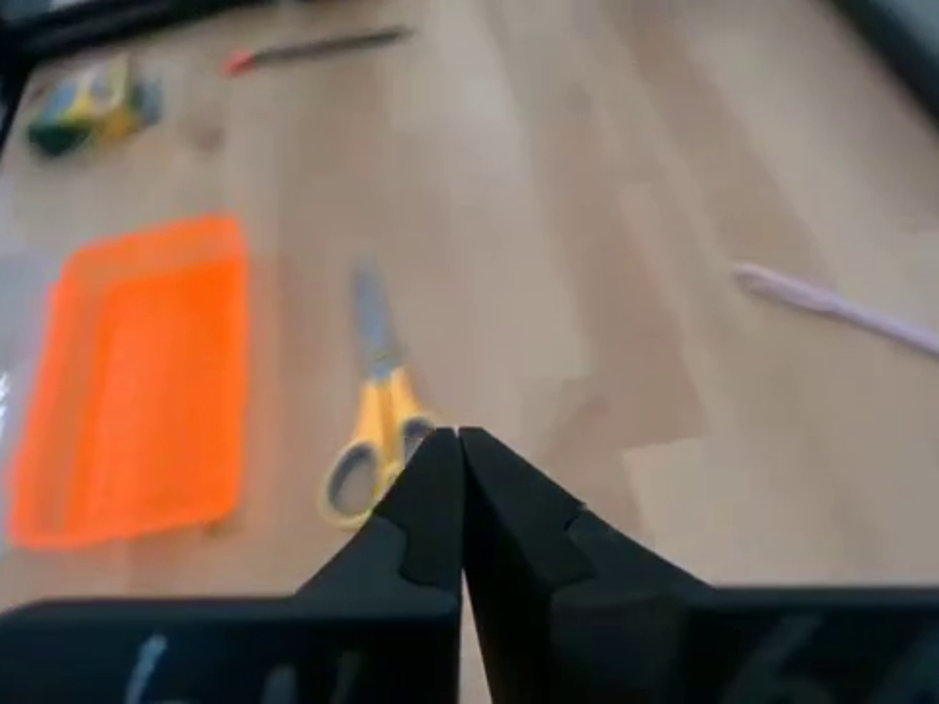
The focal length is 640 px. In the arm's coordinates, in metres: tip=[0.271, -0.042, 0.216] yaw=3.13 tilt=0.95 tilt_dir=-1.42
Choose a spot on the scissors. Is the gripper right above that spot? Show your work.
Scissors: pixel (394, 427)
Going straight down, the gripper lands at: (528, 652)
Offset right in the image ≈ -0.064 m
Offset up in the image ≈ 0.120 m
Image right, in the arm's axes = (cos(yaw), sin(yaw)) = (cos(3.13), sin(3.13)) = (-1.000, 0.012)
Image up, in the arm's axes = (-sin(yaw), cos(yaw)) = (-0.012, -1.000)
Move = offset right × image right + offset up × image up = -0.064 × (-1.000, 0.012) + 0.120 × (-0.012, -1.000) = (0.063, -0.121) m
Target = tip + move = (0.271, -0.042) + (0.063, -0.121) = (0.334, -0.163) m
Distance to move = √(0.063² + (-0.121)²) = 0.136 m
Lined up (within 0.02 m)? 0.136 ≥ 0.02, so no
